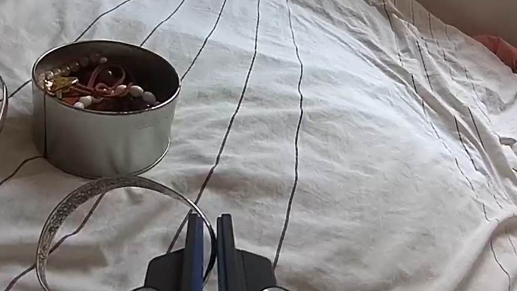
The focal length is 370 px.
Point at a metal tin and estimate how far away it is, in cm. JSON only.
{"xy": [84, 142], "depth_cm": 19.8}
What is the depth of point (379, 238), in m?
0.222
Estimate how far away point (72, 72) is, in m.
0.254
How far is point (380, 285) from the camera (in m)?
0.195
